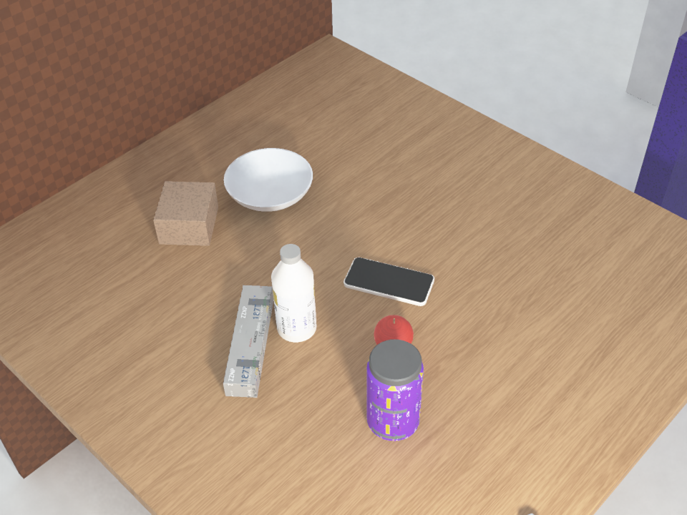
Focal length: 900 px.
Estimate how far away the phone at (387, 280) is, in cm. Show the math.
Actual span ≈ 14.2 cm
Edge pixels: (349, 271), (430, 291)
Span in pixels = √((430 − 349)² + (291 − 271)²) = 83 px
Distance from the camera = focal length × actual span ÷ span in pixels = 900 × 14.2 ÷ 83 = 154.0 cm
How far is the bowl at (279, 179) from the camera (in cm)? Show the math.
Actual span ≈ 16.0 cm
Edge pixels: (224, 179), (311, 179)
Span in pixels = 311 − 224 = 87 px
Distance from the camera = focal length × actual span ÷ span in pixels = 900 × 16.0 ÷ 87 = 165.5 cm
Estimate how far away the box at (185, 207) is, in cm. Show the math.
Actual span ≈ 11.5 cm
Edge pixels: (184, 245), (186, 182)
Span in pixels = √((186 − 184)² + (245 − 182)²) = 63 px
Distance from the camera = focal length × actual span ÷ span in pixels = 900 × 11.5 ÷ 63 = 164.3 cm
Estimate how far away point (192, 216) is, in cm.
155.4
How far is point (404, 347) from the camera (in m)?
1.239
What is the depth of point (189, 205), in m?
1.573
